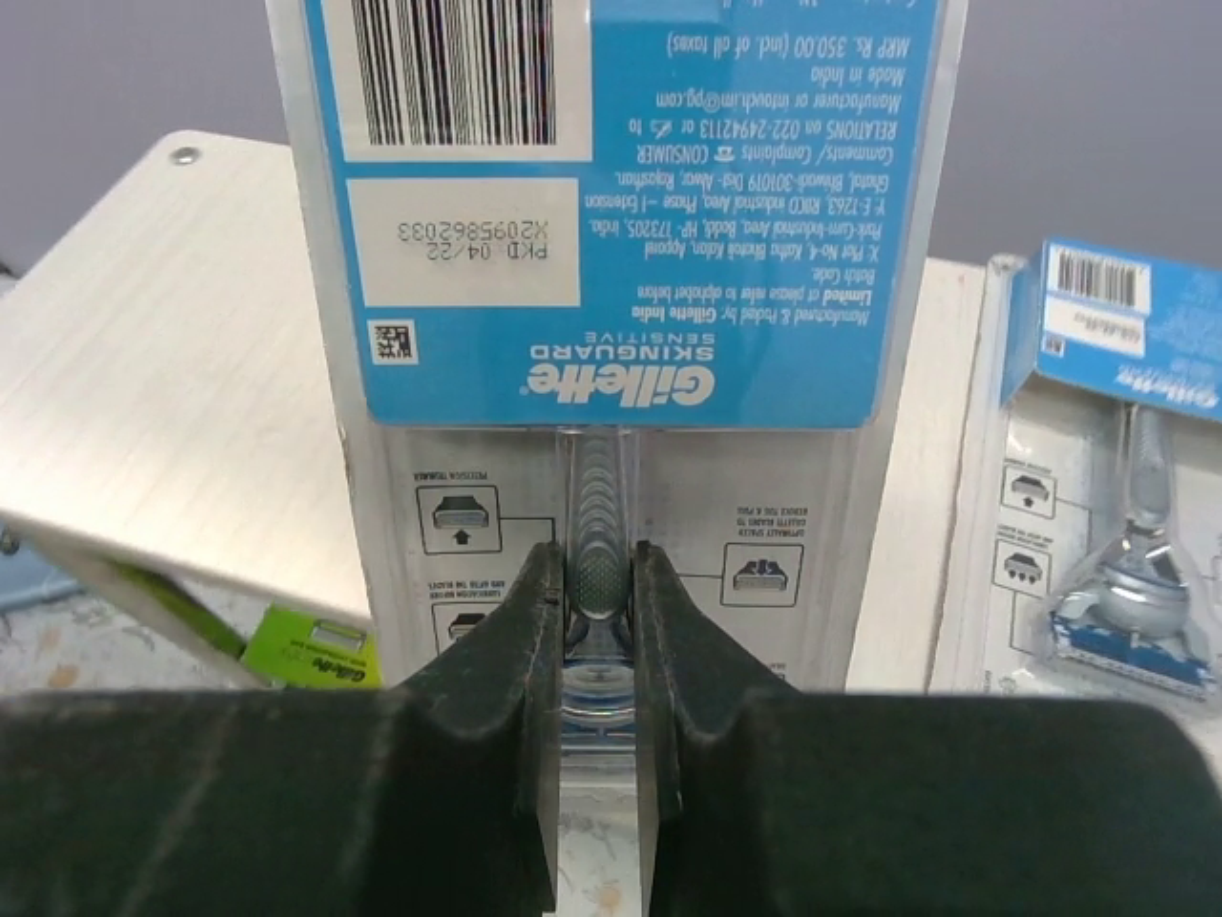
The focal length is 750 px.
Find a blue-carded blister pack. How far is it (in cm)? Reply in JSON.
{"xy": [621, 211], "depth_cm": 11.5}
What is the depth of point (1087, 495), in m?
0.234
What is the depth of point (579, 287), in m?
0.121
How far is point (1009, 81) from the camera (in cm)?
30.5
